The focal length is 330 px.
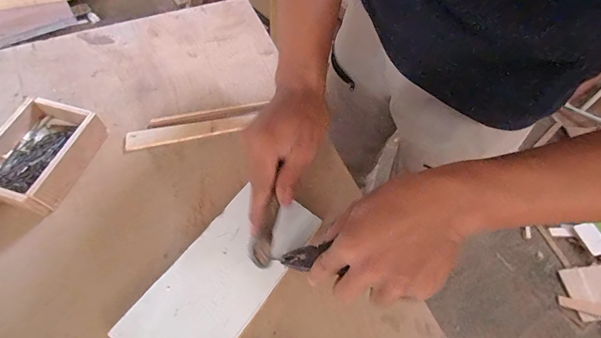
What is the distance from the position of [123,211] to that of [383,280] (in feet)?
1.05

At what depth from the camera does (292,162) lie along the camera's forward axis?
1.097 ft

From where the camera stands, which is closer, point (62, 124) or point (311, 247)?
point (311, 247)

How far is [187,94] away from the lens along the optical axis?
1.620ft

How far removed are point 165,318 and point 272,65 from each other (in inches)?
15.27

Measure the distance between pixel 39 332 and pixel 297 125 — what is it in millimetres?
337

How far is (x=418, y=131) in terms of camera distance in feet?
1.64

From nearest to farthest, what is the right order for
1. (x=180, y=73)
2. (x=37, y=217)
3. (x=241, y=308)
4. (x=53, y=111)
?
(x=241, y=308) < (x=37, y=217) < (x=53, y=111) < (x=180, y=73)

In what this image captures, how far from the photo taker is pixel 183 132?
455 mm

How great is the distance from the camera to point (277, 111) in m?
0.33

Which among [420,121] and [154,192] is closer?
[154,192]

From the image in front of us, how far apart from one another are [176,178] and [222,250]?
0.13m

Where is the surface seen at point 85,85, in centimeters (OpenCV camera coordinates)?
(-32.6, -12.7, 49.4)

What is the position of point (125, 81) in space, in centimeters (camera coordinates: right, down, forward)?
(-27.1, -13.7, 50.4)

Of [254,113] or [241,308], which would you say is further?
[254,113]

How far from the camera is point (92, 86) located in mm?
495

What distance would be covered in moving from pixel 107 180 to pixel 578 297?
1414 millimetres

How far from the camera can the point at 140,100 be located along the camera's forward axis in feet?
1.60

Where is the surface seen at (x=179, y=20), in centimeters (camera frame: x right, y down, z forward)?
(-21.4, -26.4, 57.6)

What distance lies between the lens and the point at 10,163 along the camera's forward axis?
403mm

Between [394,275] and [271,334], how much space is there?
0.536ft

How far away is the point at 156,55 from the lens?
0.54 metres

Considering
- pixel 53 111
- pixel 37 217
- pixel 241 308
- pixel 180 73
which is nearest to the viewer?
pixel 241 308
